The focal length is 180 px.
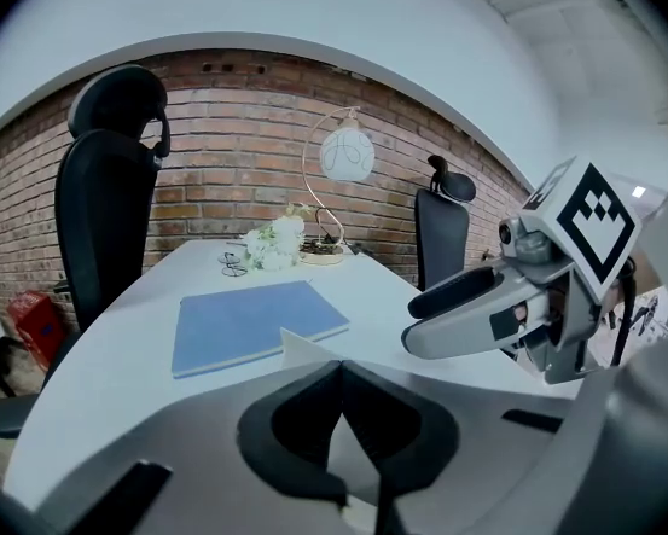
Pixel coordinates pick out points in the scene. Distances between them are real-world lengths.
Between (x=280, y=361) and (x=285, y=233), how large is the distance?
0.940 ft

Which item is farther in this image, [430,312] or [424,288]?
[424,288]

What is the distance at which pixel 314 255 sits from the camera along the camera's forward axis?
46.4 cm

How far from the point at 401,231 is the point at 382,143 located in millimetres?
430

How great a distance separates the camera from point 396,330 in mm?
252

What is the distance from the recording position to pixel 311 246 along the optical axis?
493mm

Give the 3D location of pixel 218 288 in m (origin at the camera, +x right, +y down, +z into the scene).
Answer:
(-0.211, 0.036, 0.301)

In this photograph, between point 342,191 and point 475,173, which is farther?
point 475,173

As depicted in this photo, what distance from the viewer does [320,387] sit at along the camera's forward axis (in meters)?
0.08

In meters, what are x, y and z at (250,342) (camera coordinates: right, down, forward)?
(-0.095, 0.084, 0.188)

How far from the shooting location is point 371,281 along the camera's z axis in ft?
1.34

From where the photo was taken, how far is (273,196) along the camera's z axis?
637 millimetres

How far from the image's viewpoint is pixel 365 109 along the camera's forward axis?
608mm

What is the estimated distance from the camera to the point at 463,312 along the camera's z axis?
99mm

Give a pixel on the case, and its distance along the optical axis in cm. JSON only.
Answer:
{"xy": [303, 344], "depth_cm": 14.8}

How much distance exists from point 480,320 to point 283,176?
0.70 metres

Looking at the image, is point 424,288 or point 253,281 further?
point 424,288

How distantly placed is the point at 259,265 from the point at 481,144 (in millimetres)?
1361
